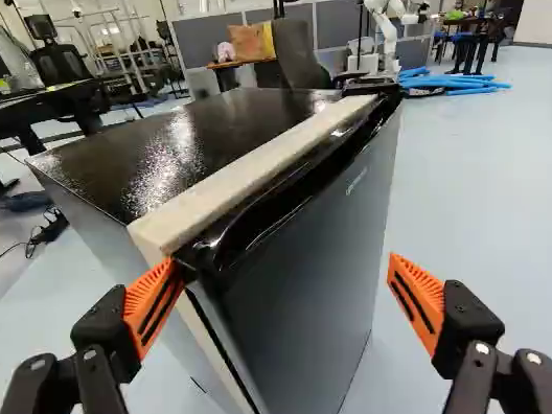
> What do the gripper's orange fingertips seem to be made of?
They seem to be made of flexible plastic or rubber.
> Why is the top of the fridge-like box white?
It isn't; the top is glossy and dark.
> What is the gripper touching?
Its left finger appears to be touching the front corner edge of the dark fridge-like box.
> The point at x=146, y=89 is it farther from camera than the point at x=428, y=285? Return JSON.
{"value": true}
